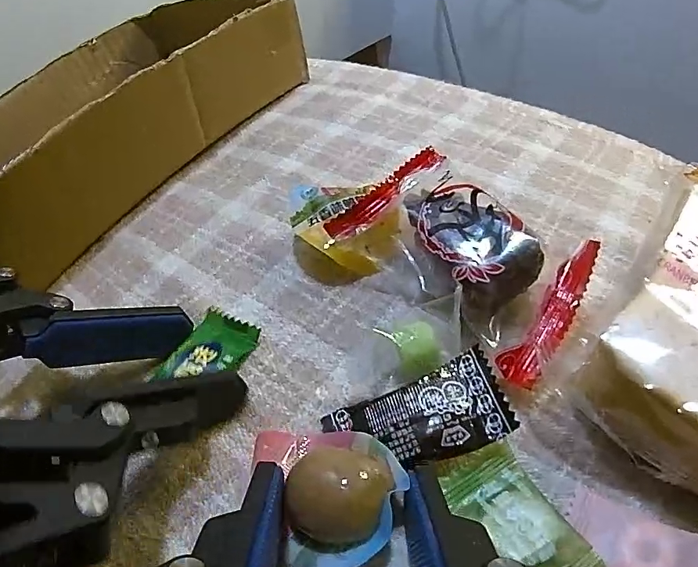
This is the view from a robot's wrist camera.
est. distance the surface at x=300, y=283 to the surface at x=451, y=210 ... 6.2 cm
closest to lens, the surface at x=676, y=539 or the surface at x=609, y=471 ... the surface at x=676, y=539
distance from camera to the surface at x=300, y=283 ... 17.8 cm
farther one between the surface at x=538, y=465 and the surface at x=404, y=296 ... the surface at x=404, y=296
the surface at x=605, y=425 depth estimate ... 11.1 cm
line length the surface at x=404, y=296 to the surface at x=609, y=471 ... 8.9 cm
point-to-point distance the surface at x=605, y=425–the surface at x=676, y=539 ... 4.0 cm
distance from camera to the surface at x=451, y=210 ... 15.0 cm
